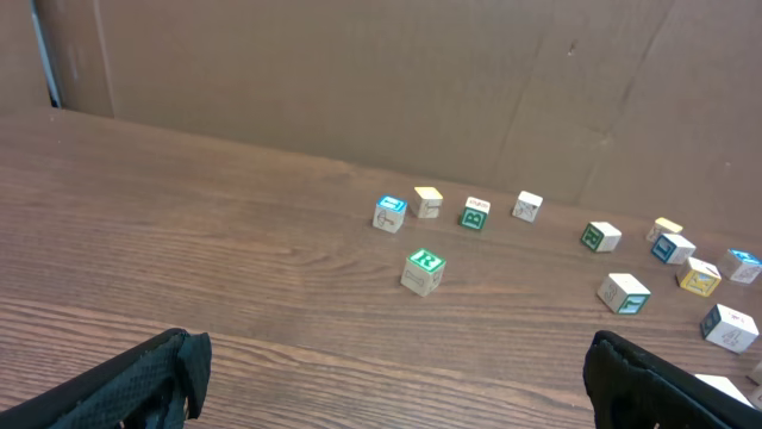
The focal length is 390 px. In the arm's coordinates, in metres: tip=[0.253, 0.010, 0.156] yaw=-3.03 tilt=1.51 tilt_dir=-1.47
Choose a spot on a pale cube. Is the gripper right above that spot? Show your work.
Pale cube: pixel (729, 328)
Going straight down, the gripper lands: below the image
Error right in the image ≈ 0.368 m
Error up in the image ≈ 0.206 m
Image right, in the arm's axes = (cos(yaw), sin(yaw)) = (cos(-3.03), sin(-3.03)) = (-0.994, -0.111)
Image up, in the arm's axes = (-sin(yaw), cos(yaw)) = (0.111, -0.994)
Move = error right × image right + error up × image up = 0.368 × (-0.994, -0.111) + 0.206 × (0.111, -0.994) = (-0.343, -0.246) m
Goal = tip + move = (0.253, 0.010) + (-0.343, -0.246) = (-0.090, -0.236) m
Length of the move = √((-0.343)² + (-0.246)²) = 0.422 m
Lined up (within 0.02 m)? 0.422 ≥ 0.02, so no
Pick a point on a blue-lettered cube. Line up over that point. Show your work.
Blue-lettered cube: pixel (389, 206)
Going straight down, the gripper lands: below the image
Error right in the image ≈ 0.033 m
Error up in the image ≈ 0.331 m
Image right, in the arm's axes = (cos(yaw), sin(yaw)) = (cos(-3.03), sin(-3.03)) = (-0.994, -0.111)
Image up, in the arm's axes = (-sin(yaw), cos(yaw)) = (0.111, -0.994)
Move = error right × image right + error up × image up = 0.033 × (-0.994, -0.111) + 0.331 × (0.111, -0.994) = (0.004, -0.333) m
Goal = tip + move = (0.253, 0.010) + (0.004, -0.333) = (0.257, -0.323) m
Length of the move = √(0.004² + (-0.333)²) = 0.333 m
Lined up before moving (within 0.02 m)? 0.333 ≥ 0.02, so no
